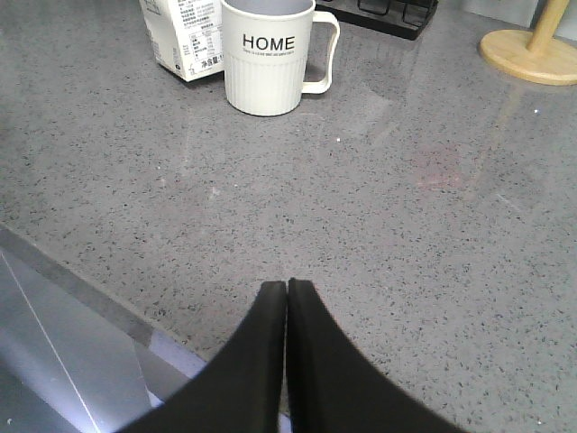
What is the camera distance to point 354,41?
573mm

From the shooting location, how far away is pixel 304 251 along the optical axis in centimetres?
30.8

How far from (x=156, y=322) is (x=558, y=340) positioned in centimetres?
24.3

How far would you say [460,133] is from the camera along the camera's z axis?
437 millimetres

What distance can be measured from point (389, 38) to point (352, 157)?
10.79 inches

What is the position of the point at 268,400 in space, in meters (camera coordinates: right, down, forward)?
(-0.002, 0.028, 0.064)

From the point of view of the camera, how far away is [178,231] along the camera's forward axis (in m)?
0.312

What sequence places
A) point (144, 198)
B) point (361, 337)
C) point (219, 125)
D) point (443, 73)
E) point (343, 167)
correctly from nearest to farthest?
1. point (361, 337)
2. point (144, 198)
3. point (343, 167)
4. point (219, 125)
5. point (443, 73)

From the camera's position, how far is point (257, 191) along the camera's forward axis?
1.144 feet

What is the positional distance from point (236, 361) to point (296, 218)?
0.256 metres

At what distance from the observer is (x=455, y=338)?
26.8 cm

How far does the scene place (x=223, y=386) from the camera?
0.067 metres

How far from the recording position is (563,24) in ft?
2.108

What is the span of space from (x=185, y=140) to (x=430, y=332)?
25.1cm

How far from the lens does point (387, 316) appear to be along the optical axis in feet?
0.901

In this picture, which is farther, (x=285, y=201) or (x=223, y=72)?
(x=223, y=72)

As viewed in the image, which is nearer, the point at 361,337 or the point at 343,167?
the point at 361,337

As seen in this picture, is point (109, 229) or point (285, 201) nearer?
point (109, 229)

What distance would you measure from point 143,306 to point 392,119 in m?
0.300

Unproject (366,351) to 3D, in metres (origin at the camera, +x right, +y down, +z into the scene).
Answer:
(0.046, 0.083, 0.255)

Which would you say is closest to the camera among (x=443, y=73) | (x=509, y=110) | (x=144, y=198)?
(x=144, y=198)

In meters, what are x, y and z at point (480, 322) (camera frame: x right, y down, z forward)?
(0.121, 0.072, 0.278)

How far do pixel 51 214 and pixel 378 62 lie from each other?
0.395m
